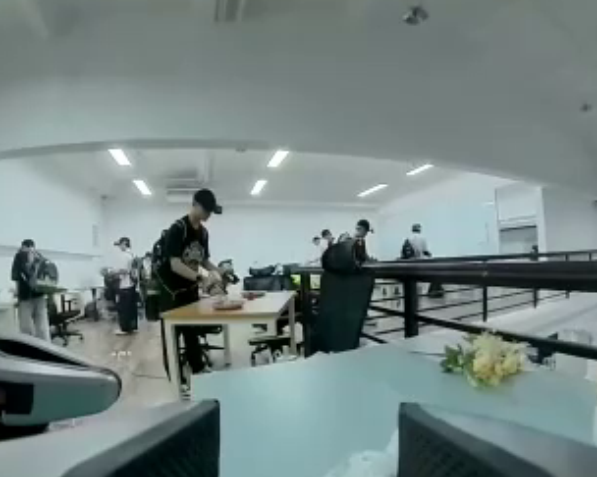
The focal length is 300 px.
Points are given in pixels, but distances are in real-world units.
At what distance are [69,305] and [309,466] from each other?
5.49m

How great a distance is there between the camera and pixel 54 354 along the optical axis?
0.16 meters

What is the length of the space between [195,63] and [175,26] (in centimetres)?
46.2

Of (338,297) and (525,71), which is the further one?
(525,71)

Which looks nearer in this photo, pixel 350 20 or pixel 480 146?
pixel 350 20

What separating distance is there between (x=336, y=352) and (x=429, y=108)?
9.700 ft

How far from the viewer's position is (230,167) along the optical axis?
5.21 m

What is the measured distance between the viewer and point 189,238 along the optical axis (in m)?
2.24

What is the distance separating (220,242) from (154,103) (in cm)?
319.4

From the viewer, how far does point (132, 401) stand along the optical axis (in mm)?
1946

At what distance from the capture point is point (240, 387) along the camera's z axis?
26.63 inches

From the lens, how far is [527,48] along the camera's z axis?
9.079ft

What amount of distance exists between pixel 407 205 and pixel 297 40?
12.223 ft

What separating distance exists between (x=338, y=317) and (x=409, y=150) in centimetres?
236.3

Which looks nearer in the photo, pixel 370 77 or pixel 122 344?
pixel 370 77

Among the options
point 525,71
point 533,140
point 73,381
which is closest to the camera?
point 73,381

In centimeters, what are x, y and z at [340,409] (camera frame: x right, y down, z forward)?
(8.4, 34.3, 53.6)

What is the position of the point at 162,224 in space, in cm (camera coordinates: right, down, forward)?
(-259.3, -28.7, 538.3)

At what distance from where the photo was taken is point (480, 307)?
361.8cm

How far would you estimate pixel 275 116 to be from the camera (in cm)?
260.9

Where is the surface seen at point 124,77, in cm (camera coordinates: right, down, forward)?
(-148.7, -140.4, 221.5)

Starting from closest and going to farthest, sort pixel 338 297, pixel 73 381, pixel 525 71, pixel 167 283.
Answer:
pixel 73 381, pixel 338 297, pixel 167 283, pixel 525 71

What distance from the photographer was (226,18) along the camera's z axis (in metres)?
2.45
